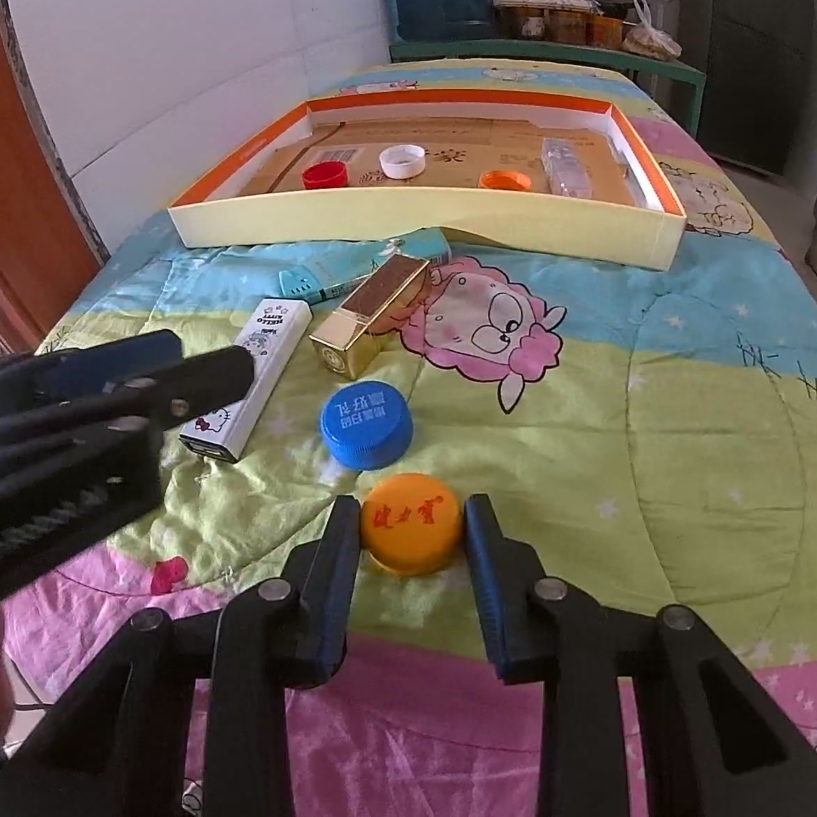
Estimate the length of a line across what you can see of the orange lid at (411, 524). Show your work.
Actual span ~ 3.0 cm
Endpoints: (411, 473), (411, 575)
Apparent span = 575 - 473 = 102 px
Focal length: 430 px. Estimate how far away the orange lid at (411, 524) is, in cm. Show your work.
Distance from the camera = focal length * actual span / apparent span = 430 * 3.0 / 102 = 12.6 cm
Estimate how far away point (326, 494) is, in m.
0.139
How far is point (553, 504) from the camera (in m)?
0.128
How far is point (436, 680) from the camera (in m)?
0.099
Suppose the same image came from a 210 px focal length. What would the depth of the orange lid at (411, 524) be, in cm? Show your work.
Distance from the camera = focal length * actual span / apparent span = 210 * 3.0 / 102 = 6.2 cm
